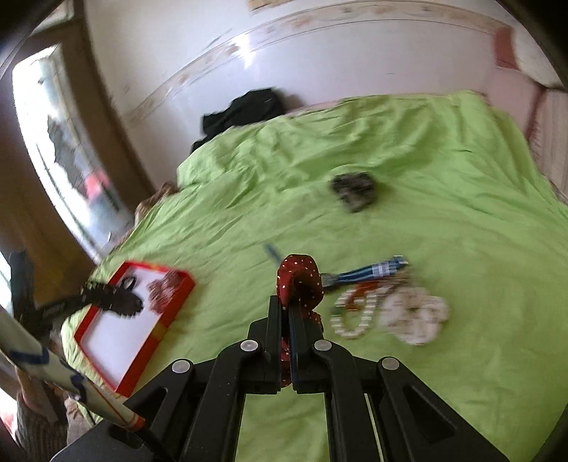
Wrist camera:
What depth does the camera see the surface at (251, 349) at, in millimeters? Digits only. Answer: 73
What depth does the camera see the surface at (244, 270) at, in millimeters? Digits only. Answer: 380
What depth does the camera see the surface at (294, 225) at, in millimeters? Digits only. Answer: 437
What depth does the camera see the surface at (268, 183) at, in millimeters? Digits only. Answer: 584
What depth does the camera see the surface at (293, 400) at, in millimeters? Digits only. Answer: 194
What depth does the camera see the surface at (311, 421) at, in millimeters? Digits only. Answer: 168
